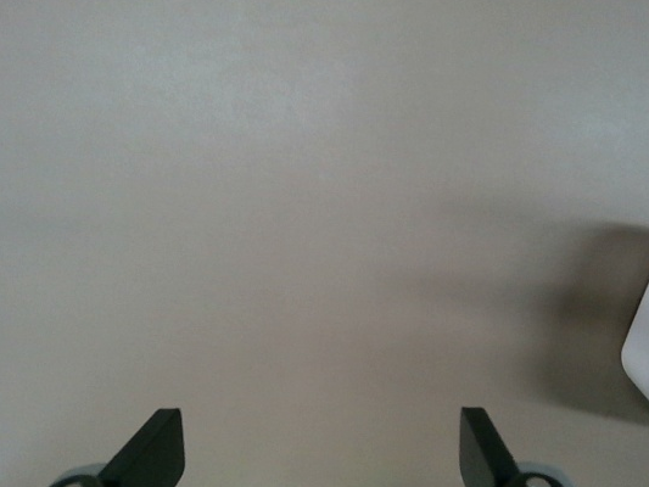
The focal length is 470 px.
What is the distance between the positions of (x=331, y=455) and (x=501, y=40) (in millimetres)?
566

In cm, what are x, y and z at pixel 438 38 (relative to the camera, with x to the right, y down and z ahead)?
(12.7, -22.6, 52.0)

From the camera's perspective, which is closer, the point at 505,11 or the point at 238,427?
the point at 505,11

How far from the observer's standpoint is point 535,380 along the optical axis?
590mm

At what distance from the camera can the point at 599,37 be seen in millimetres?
500

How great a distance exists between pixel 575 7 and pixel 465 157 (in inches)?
7.55

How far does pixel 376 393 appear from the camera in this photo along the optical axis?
2.030ft

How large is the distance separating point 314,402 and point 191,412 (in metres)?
0.176

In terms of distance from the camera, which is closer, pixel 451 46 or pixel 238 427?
pixel 451 46

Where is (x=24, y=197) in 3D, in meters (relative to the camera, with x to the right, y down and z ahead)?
(-0.378, -0.057, 0.617)

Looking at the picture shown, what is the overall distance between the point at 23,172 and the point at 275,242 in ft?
1.072

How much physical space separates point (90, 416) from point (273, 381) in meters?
0.275

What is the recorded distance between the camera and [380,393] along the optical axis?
2.027 feet

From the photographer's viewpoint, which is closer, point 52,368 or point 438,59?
point 438,59

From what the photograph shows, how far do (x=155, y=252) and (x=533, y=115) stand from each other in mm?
487

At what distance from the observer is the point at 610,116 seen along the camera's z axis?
51.4cm

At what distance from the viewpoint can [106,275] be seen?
0.628 m

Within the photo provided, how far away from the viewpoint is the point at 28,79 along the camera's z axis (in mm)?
584

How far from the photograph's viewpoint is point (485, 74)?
1.712 ft

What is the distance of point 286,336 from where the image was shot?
0.618 metres

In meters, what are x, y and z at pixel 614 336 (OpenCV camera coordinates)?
(0.363, 0.116, 0.563)
